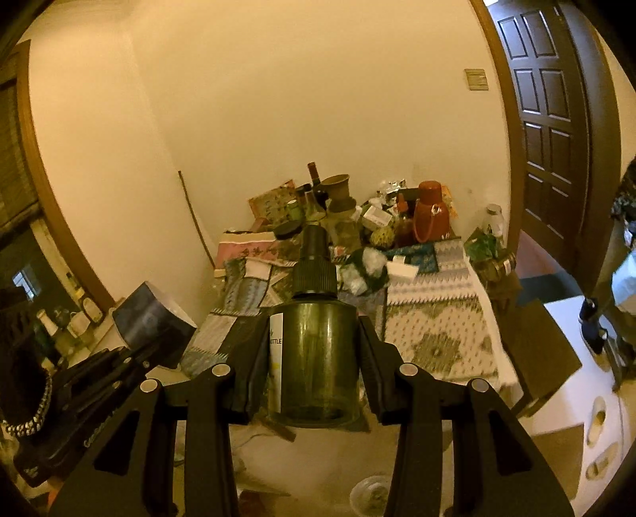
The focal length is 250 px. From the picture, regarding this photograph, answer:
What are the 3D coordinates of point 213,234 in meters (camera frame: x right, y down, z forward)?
(-0.524, -0.152, 1.232)

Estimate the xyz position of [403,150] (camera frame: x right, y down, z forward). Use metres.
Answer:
(0.340, -0.413, 0.784)

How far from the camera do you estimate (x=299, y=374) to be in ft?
0.268

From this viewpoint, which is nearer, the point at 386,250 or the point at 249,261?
the point at 386,250

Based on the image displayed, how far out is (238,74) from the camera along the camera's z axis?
72.7 centimetres

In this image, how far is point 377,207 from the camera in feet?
2.718

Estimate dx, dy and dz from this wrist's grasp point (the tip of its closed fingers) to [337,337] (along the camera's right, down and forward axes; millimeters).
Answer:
(9, -9, -41)

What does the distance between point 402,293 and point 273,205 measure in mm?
683

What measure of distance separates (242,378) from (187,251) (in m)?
1.234

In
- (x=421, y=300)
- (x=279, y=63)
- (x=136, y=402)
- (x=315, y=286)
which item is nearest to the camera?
(x=136, y=402)

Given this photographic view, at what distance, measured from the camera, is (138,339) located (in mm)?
139

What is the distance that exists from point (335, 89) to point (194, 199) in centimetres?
85.5

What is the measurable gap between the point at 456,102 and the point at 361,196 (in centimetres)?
54.6

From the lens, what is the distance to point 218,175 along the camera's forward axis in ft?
3.356

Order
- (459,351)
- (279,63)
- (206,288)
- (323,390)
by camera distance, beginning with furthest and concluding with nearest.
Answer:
(206,288)
(279,63)
(459,351)
(323,390)

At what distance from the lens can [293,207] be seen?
2.969ft

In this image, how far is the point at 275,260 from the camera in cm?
77.2

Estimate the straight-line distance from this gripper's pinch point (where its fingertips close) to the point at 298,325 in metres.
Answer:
0.042

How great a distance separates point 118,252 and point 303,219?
0.778m

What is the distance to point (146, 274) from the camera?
0.906 meters

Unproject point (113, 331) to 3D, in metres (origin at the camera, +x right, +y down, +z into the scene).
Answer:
(-0.769, 0.266, 0.693)

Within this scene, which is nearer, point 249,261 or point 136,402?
point 136,402

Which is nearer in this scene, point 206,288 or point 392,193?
point 392,193

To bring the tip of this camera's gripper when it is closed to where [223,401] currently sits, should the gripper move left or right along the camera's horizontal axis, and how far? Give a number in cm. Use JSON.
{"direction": "left", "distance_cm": 2.9}

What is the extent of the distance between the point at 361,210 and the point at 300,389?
796 mm

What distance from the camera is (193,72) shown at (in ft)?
2.402

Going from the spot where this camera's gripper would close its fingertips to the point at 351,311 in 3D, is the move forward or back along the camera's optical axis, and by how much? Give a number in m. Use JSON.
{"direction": "back", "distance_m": 0.031}
